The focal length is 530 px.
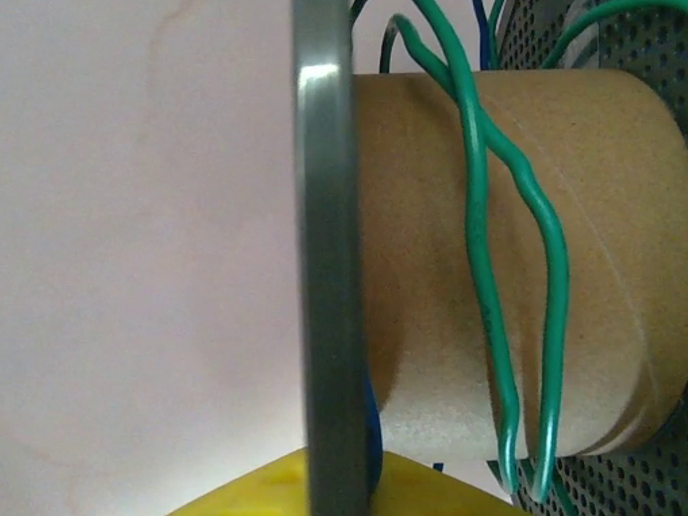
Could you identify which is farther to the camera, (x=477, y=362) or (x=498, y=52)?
(x=498, y=52)

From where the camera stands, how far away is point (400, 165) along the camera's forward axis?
9.6cm

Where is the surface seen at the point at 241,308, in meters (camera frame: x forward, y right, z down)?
(0.274, -0.053, 0.026)

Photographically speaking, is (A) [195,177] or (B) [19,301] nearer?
(A) [195,177]

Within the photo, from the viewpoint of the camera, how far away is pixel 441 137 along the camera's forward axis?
0.318 feet

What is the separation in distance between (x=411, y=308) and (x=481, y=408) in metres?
0.024

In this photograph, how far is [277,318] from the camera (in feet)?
0.884

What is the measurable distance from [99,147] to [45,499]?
21.9 centimetres

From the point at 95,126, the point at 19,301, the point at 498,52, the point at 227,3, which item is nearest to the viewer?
the point at 498,52

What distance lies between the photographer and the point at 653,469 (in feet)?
0.328

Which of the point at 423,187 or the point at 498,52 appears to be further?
the point at 498,52

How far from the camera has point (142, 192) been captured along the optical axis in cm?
28.4

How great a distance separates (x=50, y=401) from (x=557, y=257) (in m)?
0.322

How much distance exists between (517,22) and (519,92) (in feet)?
0.231

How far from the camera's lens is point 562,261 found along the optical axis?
8.4 cm

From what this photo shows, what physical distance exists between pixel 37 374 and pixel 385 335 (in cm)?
29.7

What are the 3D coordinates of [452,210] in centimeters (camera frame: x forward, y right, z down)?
(9.3, 1.9, -0.8)

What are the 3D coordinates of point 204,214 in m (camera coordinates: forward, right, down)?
(0.275, -0.072, -0.023)

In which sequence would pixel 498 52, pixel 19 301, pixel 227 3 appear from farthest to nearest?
pixel 19 301, pixel 227 3, pixel 498 52

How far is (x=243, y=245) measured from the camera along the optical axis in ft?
0.889

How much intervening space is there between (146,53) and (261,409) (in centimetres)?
19.5

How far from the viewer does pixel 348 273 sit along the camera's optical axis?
1.68 inches

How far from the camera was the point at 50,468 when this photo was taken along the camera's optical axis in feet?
1.037
